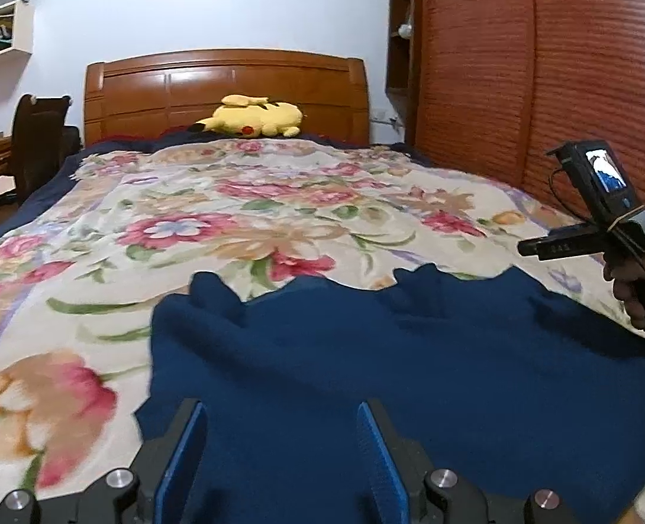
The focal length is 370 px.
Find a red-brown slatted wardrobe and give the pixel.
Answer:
[554,70]

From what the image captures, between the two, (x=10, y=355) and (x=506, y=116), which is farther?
(x=506, y=116)

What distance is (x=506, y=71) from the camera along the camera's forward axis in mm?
1067

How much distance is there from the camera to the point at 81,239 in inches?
21.51

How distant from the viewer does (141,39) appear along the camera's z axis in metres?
1.444

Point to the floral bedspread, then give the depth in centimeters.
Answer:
(170,229), 58.4 centimeters

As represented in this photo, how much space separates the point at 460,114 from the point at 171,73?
1344 mm

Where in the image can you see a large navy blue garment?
(406,371)

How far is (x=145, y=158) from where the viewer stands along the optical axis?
127.8 cm

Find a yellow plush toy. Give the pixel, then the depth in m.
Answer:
[250,117], 1.506 m

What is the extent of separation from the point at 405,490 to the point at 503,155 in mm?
1350

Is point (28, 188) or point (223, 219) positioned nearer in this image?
point (223, 219)

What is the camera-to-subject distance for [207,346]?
243mm

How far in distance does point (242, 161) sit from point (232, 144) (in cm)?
20.3

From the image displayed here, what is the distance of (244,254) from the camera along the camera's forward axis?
0.504 m

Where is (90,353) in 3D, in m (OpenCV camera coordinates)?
(-0.212, 0.078, 0.277)

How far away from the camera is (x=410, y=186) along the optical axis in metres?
1.029

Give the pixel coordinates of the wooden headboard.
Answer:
(229,87)

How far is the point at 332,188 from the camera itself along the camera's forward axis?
95.2 centimetres

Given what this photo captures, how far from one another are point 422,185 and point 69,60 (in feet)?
5.903

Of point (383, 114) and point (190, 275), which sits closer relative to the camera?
point (190, 275)

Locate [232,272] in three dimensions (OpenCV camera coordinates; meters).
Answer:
(-0.113, 0.013, 0.449)
